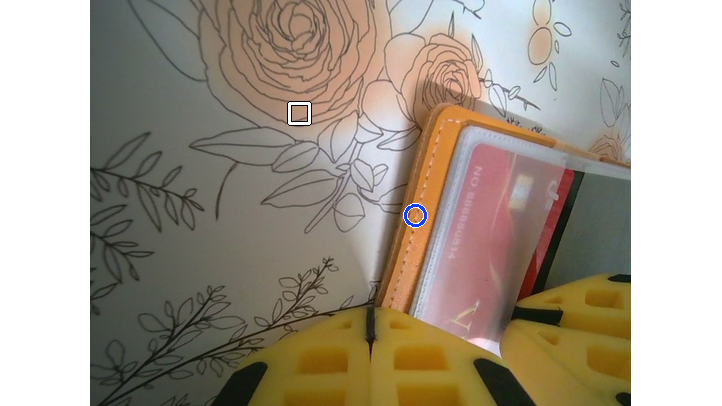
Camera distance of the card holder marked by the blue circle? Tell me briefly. Its depth is about 0.086m.
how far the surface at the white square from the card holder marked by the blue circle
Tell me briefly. roughly 0.039m
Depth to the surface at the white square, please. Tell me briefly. 0.069m, roughly.
